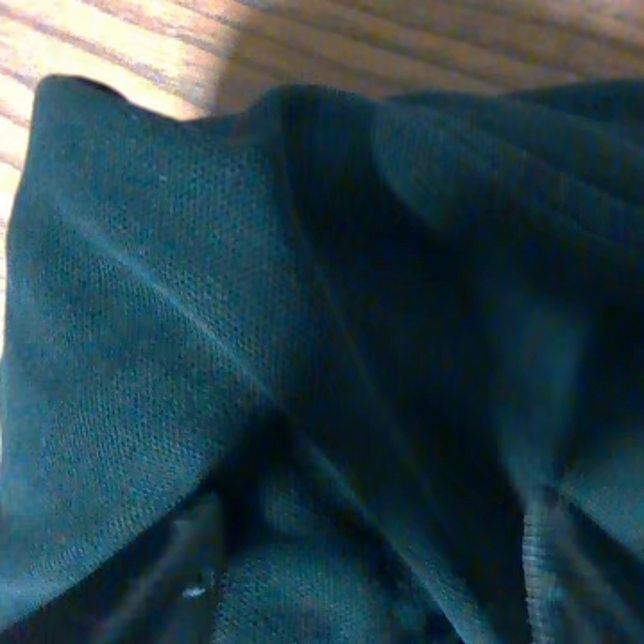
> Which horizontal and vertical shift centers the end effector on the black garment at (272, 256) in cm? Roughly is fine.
1 cm to the left / 4 cm up.
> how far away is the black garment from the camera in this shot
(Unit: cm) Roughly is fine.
8 cm.
